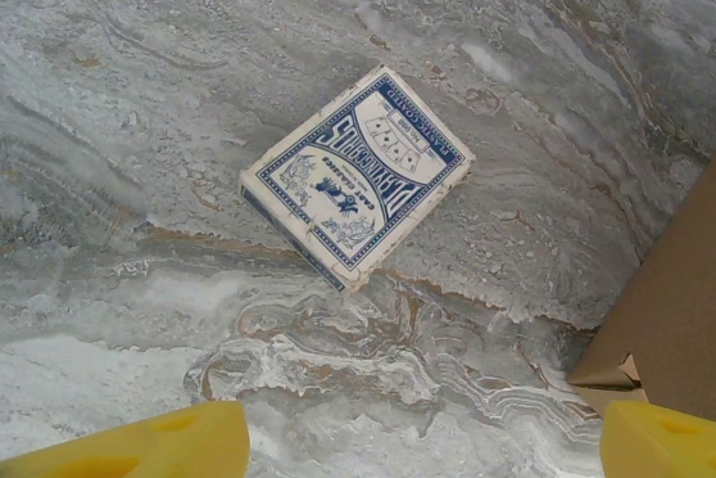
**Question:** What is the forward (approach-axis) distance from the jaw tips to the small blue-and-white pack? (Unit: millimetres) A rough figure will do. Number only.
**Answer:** 140

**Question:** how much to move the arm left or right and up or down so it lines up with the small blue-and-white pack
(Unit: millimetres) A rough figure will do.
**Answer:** 29 to the left; 3 up

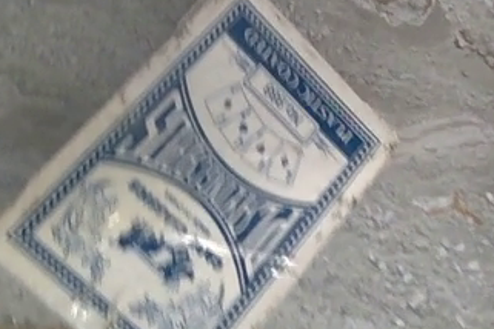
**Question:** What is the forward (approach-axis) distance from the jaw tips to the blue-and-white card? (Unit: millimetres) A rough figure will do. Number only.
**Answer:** 50

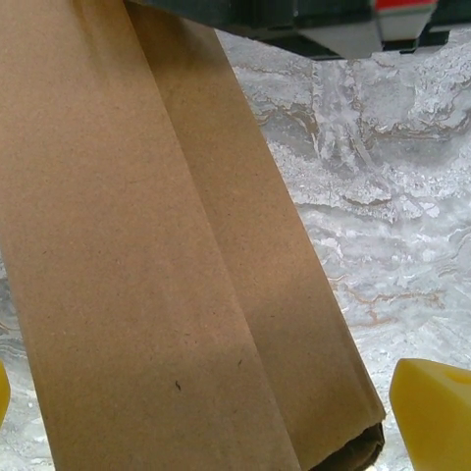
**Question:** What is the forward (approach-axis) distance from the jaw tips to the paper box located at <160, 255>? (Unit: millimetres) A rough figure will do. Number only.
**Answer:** 15

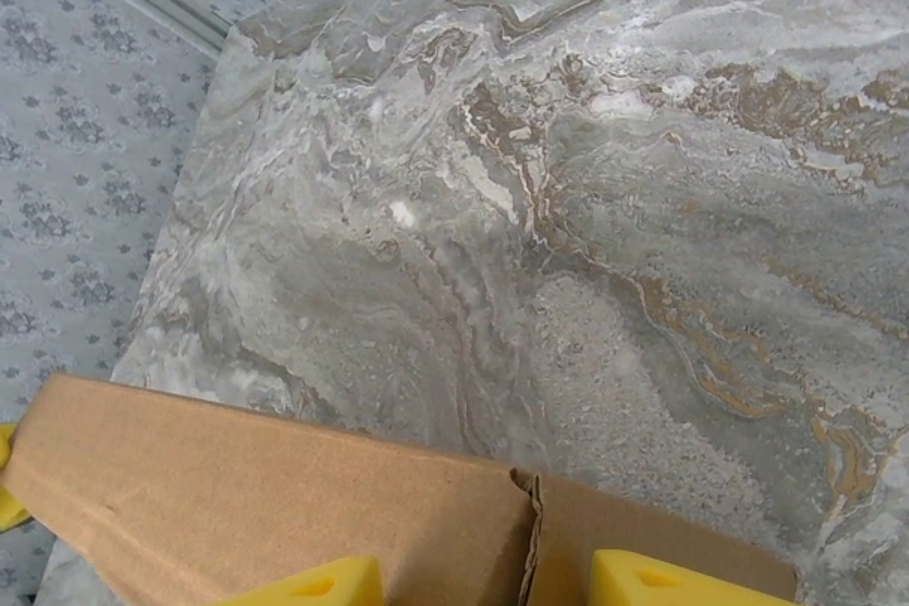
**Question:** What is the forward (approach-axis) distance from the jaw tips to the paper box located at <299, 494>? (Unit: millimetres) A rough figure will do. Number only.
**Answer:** 29

